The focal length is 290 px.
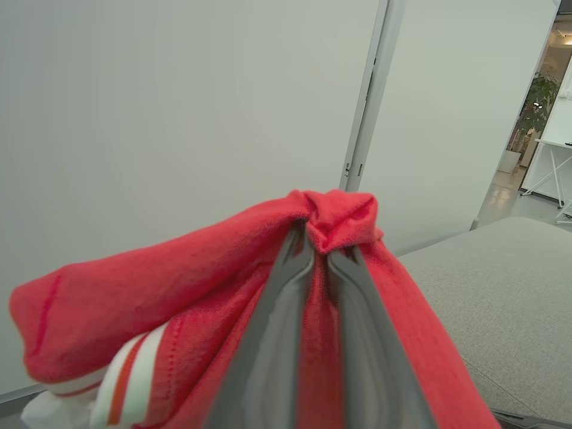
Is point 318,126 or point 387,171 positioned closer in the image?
point 318,126

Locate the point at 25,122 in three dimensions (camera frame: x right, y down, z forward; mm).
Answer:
(-343, -121, 392)

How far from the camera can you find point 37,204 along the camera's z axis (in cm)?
44.0

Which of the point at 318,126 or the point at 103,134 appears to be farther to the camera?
the point at 318,126

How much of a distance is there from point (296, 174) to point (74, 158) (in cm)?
41.4

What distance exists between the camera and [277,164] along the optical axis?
2.108 ft

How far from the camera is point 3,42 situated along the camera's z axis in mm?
343

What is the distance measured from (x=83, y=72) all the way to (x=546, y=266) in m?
0.997

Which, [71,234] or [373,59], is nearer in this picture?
[71,234]

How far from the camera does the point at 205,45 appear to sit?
46.1 cm

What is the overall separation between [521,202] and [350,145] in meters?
3.628

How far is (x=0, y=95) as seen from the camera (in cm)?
36.6

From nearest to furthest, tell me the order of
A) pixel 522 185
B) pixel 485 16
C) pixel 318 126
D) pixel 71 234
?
pixel 71 234
pixel 318 126
pixel 485 16
pixel 522 185

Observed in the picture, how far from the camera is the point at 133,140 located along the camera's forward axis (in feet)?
1.547

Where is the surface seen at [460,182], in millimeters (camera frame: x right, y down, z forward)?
(743, -138, 1166)

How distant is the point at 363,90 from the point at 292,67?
0.219m

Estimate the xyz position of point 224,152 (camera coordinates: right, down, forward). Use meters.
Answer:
(-0.115, -0.120, 0.564)

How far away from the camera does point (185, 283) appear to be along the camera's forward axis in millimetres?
99

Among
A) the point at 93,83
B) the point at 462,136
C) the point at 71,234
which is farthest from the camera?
the point at 462,136

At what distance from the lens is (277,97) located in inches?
22.39

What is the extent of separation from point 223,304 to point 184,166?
47.6cm

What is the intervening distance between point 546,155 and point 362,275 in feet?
15.120

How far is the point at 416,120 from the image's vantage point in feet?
2.755
